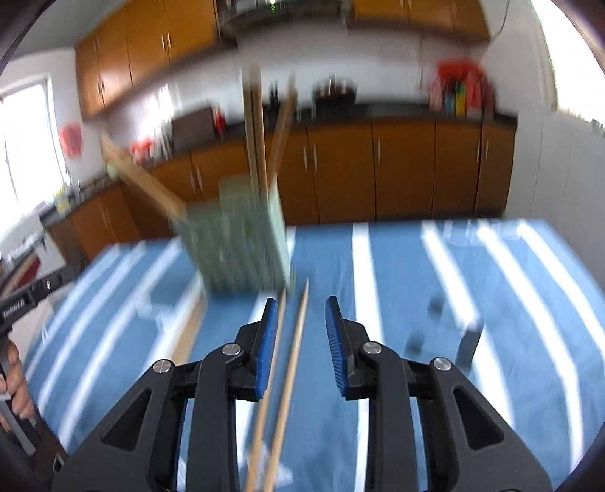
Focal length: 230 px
Compared with the surface at 418,189, is the surface at 161,112 farther from the camera? Write 1 for yes and 0 for no.
1
Distance of the surface at 156,215 from the lens?
5.2 feet.
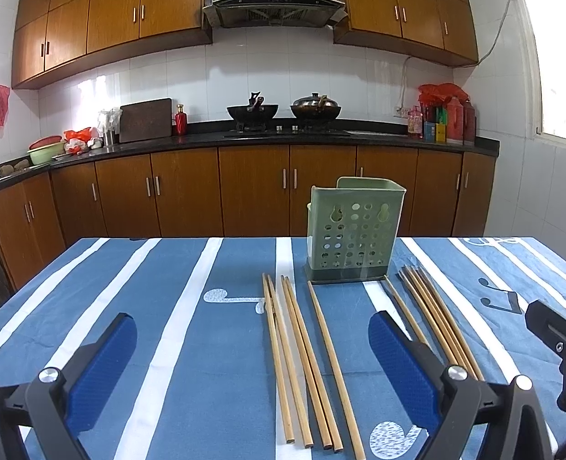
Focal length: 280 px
Compared with the surface at 382,180, is the surface at 309,72 farther from the camera? Write 1 for yes and 0 for no.
1
Distance of the surface at 135,194 from the lens?
4.7 feet.
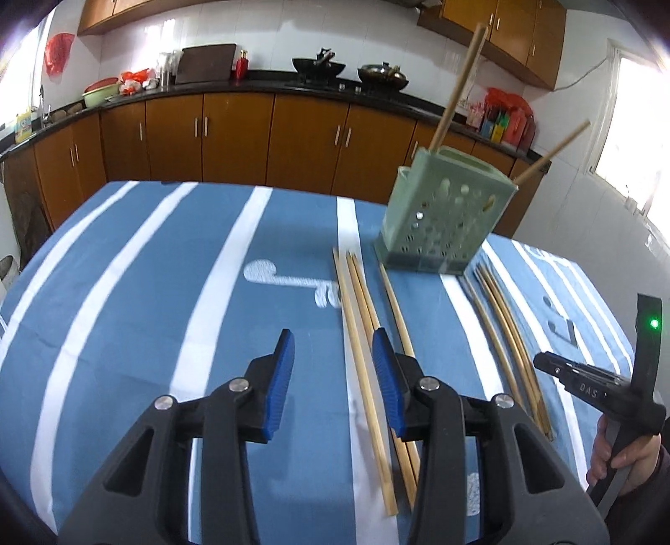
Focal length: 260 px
Compared with the surface at 392,250, is the surface at 461,168 farther from the camera? Write 1 for yes and 0 for no.
0
Distance of the surface at 291,62 from the lens?
4.2 feet.
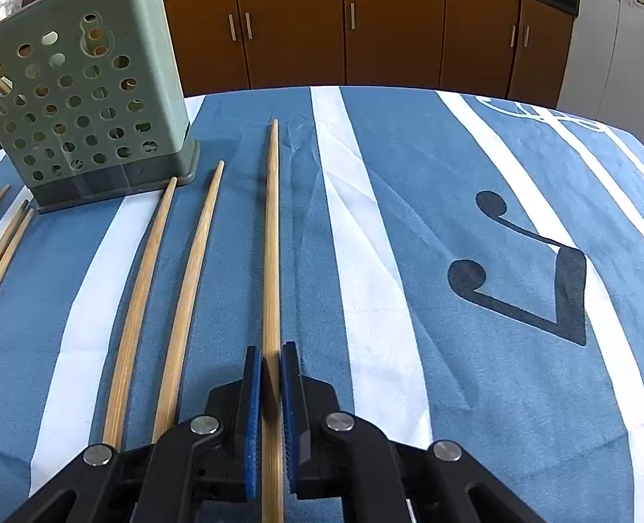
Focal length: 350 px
Compared with the surface at 302,18, is the surface at 400,386 farther from the camera? Write 1 for yes and 0 for no.
0
Distance of the surface at 123,214 from the lens?
0.6 feet.
